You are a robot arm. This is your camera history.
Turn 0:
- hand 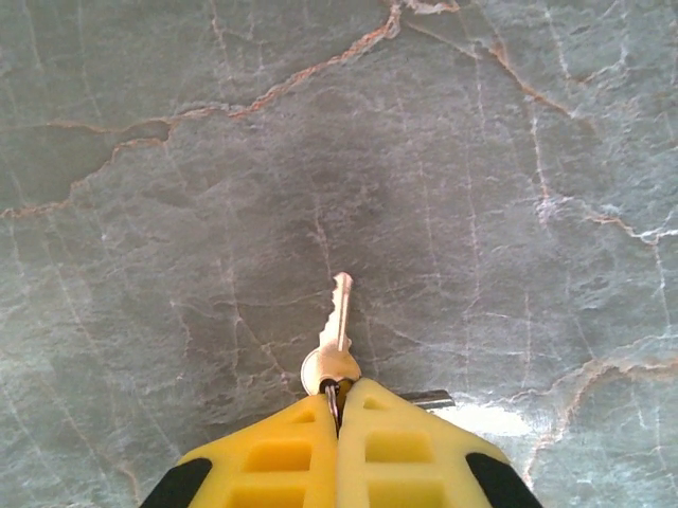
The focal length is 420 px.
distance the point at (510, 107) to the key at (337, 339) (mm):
63
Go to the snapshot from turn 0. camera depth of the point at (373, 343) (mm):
96
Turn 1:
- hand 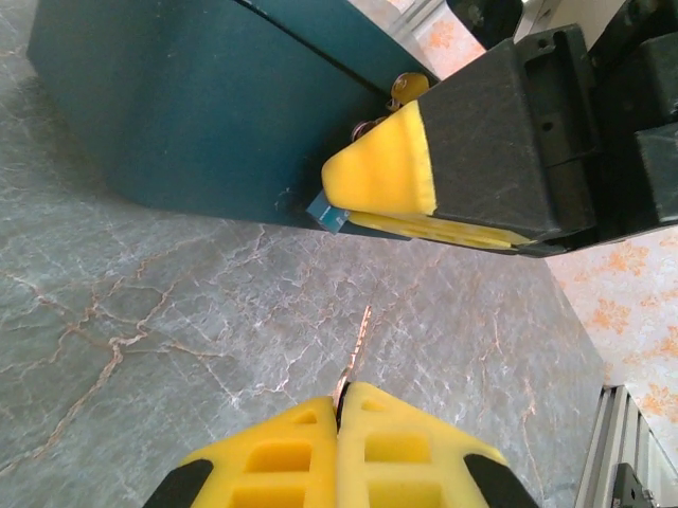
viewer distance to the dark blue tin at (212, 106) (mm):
113
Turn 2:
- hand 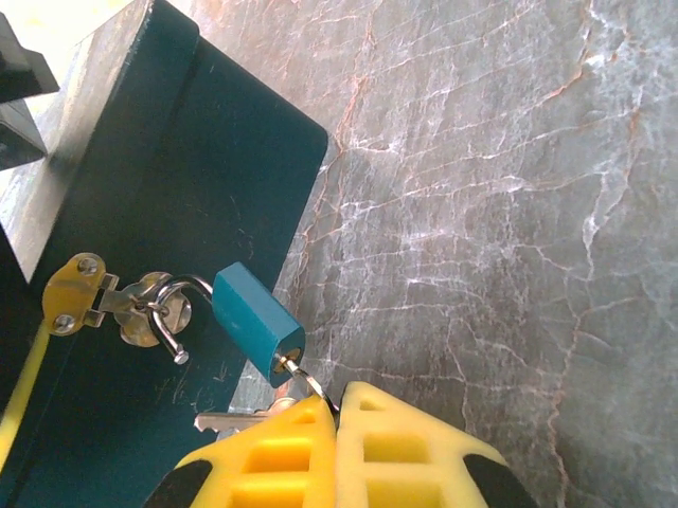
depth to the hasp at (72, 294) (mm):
104
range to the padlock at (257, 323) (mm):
98
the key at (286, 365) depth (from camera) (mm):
100
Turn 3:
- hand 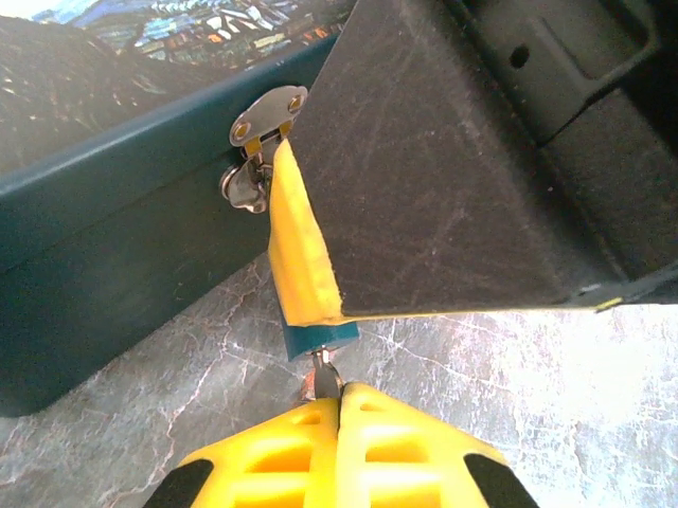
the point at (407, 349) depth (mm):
137
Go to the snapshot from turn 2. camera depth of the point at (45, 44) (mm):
468
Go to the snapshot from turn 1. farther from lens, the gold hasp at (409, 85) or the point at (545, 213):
gold hasp at (409, 85)
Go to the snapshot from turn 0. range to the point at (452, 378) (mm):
98
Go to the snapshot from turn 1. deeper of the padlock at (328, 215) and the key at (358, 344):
key
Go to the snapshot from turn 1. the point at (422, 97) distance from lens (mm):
125
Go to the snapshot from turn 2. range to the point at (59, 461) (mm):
111
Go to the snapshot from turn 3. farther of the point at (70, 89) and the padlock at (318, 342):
padlock at (318, 342)
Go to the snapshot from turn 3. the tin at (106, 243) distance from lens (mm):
84
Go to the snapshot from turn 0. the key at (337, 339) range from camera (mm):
95
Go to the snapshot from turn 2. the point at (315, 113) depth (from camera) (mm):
175
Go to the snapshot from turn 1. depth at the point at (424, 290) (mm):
337
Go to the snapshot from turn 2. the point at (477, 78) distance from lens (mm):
123
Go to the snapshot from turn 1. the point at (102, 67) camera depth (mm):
122
